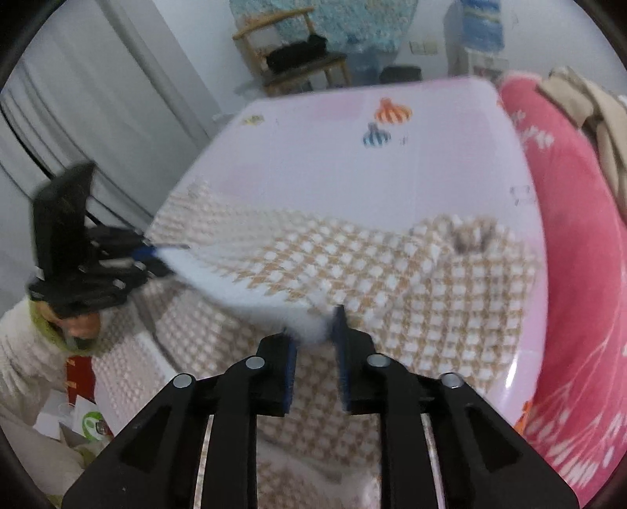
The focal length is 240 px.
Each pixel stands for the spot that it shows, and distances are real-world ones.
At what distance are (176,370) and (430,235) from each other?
0.257 meters

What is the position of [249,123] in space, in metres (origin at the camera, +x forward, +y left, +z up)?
(0.446, 0.154, 0.290)

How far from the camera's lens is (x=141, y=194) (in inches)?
40.79

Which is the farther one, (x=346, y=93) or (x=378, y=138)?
(x=346, y=93)

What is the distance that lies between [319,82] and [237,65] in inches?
23.84

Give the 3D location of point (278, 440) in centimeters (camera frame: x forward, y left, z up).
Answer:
(13.6, 3.1, -13.4)

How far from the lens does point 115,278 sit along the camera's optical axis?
0.141m

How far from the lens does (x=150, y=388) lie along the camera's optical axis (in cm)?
19.6

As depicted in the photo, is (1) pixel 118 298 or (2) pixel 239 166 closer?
(1) pixel 118 298

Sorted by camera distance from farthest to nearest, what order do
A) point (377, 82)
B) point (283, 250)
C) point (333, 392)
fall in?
point (377, 82) → point (283, 250) → point (333, 392)

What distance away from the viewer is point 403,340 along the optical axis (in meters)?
0.140

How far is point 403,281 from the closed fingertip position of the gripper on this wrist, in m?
0.062

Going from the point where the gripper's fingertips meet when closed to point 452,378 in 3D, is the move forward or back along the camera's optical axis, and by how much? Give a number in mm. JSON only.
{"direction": "back", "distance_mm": 65}

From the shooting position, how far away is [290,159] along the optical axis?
1.093 feet

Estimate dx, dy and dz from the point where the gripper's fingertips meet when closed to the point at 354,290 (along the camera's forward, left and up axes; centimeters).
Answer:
(3.2, -2.1, 1.4)

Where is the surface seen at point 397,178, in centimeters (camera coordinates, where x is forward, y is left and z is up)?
(25.2, -8.6, 8.9)

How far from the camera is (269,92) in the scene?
2.782 feet

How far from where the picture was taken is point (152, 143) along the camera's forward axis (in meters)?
1.008

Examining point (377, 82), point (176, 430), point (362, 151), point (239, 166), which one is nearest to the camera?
point (176, 430)

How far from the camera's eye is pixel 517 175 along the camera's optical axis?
186mm

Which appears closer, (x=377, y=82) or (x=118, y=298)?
(x=118, y=298)

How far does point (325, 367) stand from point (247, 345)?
0.066 metres

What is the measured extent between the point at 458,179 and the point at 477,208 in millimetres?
45

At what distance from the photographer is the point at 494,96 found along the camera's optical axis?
0.250 metres

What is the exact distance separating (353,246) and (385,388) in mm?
134

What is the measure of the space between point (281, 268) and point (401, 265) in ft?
0.290

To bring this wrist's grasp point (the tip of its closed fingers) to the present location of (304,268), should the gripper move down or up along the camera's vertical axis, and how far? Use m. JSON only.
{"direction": "up", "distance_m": 0.028}
